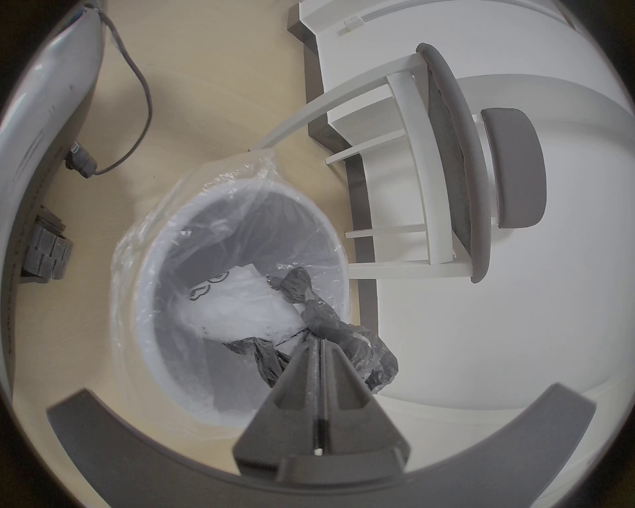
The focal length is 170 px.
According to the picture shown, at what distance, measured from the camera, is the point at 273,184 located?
14.1 centimetres

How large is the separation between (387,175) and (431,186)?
0.562 metres

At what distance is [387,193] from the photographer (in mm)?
697

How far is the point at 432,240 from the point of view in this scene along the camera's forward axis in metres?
0.238

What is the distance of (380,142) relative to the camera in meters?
0.513

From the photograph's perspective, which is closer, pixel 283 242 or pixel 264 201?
pixel 264 201

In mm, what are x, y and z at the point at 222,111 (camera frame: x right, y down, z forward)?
(-235, -354, 312)

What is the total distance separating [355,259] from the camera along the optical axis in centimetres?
80.8

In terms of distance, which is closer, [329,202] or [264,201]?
[264,201]

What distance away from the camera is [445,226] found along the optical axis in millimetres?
218

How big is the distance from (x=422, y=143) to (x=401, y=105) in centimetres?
6.8

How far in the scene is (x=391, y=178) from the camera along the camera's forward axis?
68.0 cm

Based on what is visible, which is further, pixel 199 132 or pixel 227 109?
pixel 227 109

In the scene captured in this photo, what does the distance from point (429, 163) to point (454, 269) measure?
16.7cm

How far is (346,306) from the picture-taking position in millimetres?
227

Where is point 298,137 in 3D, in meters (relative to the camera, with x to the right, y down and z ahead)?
(-0.065, -0.421, 0.537)

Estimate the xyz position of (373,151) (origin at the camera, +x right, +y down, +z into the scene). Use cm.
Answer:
(27.0, -48.8, 71.4)

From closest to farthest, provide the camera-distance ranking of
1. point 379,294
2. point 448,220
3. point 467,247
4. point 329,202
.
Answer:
point 448,220
point 467,247
point 329,202
point 379,294

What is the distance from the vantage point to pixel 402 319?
70.1 centimetres

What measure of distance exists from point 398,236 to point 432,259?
486mm

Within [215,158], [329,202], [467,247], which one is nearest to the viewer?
[467,247]

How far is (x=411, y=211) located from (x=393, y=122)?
0.361m

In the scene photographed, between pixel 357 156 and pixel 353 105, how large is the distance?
0.306 meters
